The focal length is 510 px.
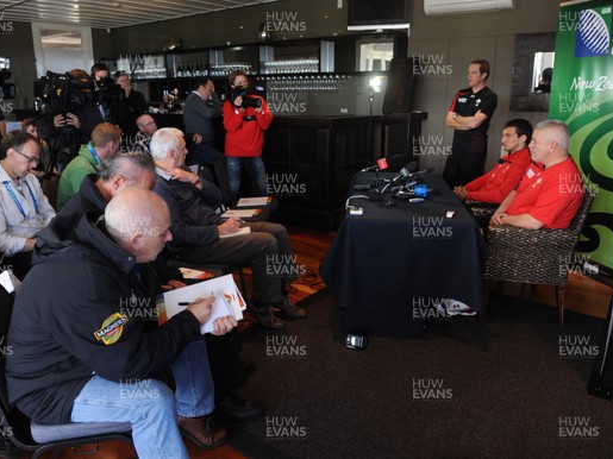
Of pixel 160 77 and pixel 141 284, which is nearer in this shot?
pixel 141 284

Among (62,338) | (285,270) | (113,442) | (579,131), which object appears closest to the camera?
(62,338)

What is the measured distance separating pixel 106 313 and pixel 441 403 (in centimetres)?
166

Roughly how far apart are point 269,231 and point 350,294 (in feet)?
2.59

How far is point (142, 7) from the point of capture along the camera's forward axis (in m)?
8.85

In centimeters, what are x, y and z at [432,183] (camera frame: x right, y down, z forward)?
(89, -33, 361)

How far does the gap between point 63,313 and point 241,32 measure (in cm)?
854

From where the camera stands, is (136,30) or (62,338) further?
(136,30)

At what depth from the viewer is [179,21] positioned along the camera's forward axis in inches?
396

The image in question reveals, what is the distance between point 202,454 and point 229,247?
1.22 meters

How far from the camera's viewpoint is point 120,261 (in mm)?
1530

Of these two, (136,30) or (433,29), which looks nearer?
(433,29)

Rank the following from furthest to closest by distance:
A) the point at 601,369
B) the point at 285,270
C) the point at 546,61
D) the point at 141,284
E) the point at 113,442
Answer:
the point at 546,61 → the point at 285,270 → the point at 601,369 → the point at 113,442 → the point at 141,284

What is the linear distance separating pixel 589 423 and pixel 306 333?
59.6 inches

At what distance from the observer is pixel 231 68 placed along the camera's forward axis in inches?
366

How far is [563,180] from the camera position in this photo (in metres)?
2.94

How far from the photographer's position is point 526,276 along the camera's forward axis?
3038 millimetres

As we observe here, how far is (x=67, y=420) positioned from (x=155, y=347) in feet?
1.13

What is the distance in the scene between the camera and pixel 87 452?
213 centimetres

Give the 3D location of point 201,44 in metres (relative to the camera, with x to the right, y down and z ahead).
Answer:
(-2.03, -3.58, 9.75)

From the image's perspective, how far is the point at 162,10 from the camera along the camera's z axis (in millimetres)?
9131

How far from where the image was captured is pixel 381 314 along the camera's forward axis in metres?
2.97

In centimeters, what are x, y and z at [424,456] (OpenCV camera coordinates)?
(48, 92, 206)
